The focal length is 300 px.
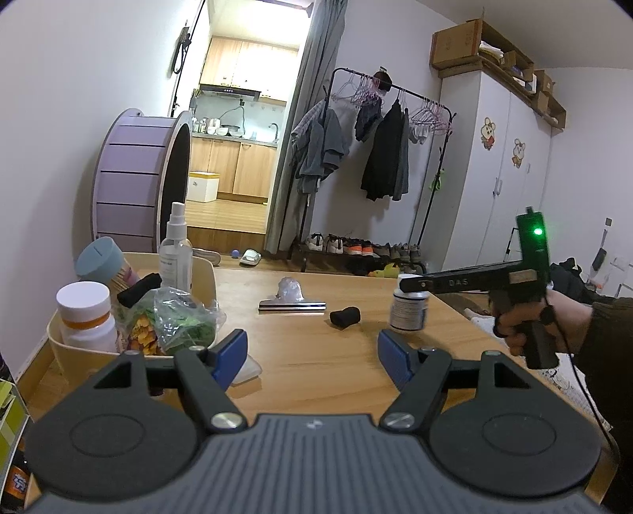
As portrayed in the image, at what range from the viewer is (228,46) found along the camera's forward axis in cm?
294.3

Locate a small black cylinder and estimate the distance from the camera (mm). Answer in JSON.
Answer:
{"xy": [345, 316], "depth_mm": 394}

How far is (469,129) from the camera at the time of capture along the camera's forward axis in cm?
184.5

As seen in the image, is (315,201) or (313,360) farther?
(315,201)

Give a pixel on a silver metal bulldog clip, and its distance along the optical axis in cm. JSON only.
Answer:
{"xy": [292, 303], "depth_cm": 40.9}

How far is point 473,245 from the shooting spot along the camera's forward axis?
213.9 cm

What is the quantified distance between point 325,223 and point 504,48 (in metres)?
2.276

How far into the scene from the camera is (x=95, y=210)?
2.757 feet

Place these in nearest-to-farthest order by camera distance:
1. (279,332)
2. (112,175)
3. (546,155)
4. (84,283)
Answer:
(84,283), (279,332), (112,175), (546,155)

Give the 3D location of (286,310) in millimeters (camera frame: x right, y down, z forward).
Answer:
(-38, 63, 406)

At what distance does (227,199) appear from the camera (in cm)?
346.5

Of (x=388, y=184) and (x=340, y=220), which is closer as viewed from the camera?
(x=388, y=184)

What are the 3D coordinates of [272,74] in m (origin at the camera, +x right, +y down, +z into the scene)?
(-0.525, -2.474, 3.216)

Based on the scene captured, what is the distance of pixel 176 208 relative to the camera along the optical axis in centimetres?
27.3

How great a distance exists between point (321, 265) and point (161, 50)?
197.2 cm

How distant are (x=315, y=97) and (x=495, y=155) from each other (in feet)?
4.863

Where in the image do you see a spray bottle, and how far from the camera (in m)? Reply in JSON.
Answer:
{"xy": [175, 253], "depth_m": 0.278}

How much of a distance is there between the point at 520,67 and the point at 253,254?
9.337 feet

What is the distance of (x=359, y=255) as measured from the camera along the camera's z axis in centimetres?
207.3

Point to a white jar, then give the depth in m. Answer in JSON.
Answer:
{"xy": [85, 316], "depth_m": 0.148}

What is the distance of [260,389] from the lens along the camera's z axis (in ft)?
0.817
